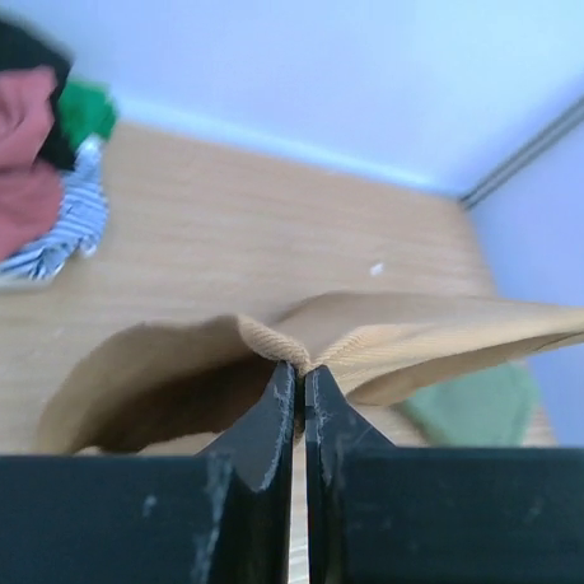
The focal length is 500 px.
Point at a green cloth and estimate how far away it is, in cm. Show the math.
Position in the image: (87, 108)
Endpoints: (78, 80), (93, 133)
Size in the image = sqrt((93 - 78)**2 + (133 - 80)**2) = 55 px
Real size ~ 6.3 cm
Distance = focal length * real size / size in the image = 500 * 6.3 / 55 = 57.3 cm
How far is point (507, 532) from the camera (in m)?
0.03
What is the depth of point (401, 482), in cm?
3.3
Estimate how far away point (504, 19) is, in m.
0.69
